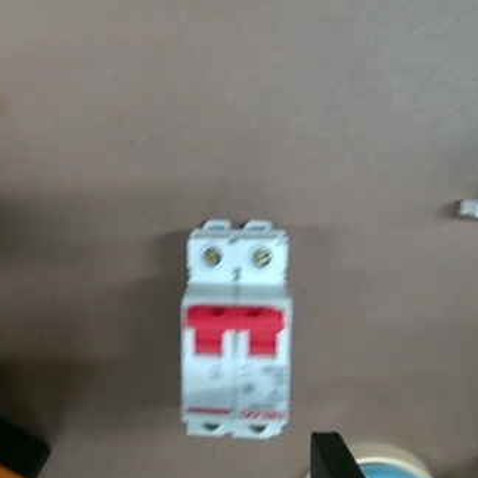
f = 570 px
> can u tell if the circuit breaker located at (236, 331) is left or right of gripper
Should be right.
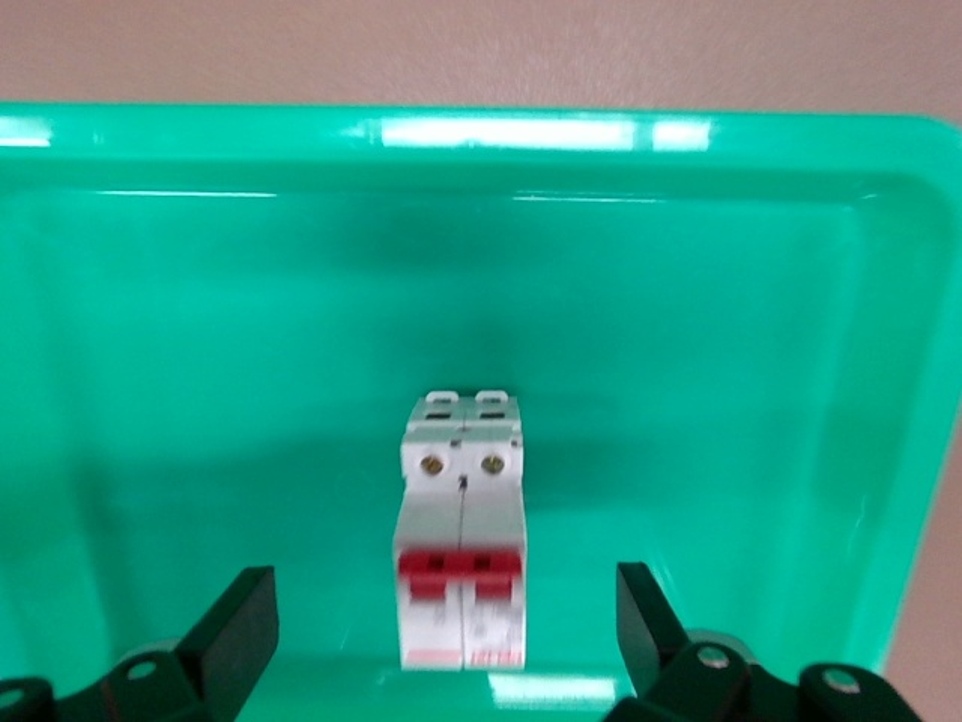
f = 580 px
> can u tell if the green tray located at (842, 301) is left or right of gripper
Should be right.
